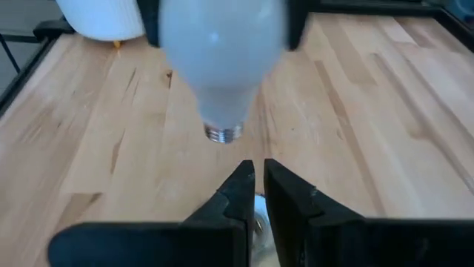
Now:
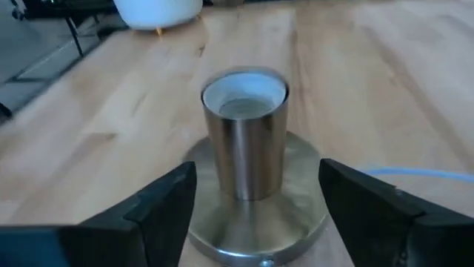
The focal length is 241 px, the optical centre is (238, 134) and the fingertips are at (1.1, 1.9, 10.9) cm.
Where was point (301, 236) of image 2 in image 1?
out of view
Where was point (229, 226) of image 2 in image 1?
out of view
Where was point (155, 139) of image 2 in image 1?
[143, 201]
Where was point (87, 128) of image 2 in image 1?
[65, 186]
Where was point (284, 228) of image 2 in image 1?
out of view
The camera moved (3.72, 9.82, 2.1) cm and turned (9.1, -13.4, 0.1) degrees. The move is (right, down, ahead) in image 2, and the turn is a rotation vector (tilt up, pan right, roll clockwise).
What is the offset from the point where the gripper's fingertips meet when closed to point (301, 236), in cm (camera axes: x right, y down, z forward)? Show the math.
In image 1: out of view, so can't triangulate
Estimated depth ≈ 13.4 cm
Right of the camera = (x - centre x) × depth / focal length = (301 - 238) × 13.4 / 241 = 3.5 cm
Down from the camera = (y - centre y) × depth / focal length = (236 - 134) × 13.4 / 241 = 5.7 cm
Offset = (right, down, depth) - fingertips = (3.5, 5.7, 13.4) - (1.1, 1.9, 10.9) = (2.4, 3.8, 2.5) cm
Between the fingers? no
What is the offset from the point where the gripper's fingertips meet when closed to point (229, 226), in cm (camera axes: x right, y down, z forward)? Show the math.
In image 1: out of view, so can't triangulate
Estimated depth ≈ 14.1 cm
Right of the camera = (x - centre x) × depth / focal length = (229 - 238) × 14.1 / 241 = -0.5 cm
Down from the camera = (y - centre y) × depth / focal length = (226 - 134) × 14.1 / 241 = 5.4 cm
Offset = (right, down, depth) - fingertips = (-0.5, 5.4, 14.1) - (1.1, 1.9, 10.9) = (-1.6, 3.5, 3.2) cm
Between the fingers? no
